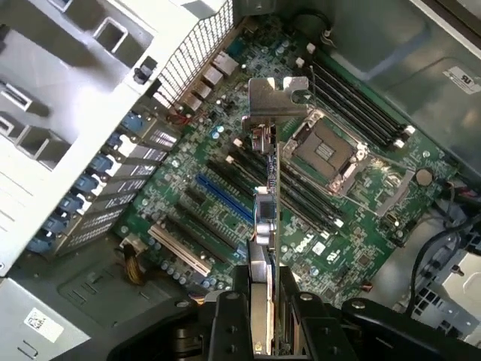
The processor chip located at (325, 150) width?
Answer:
5.4 centimetres.
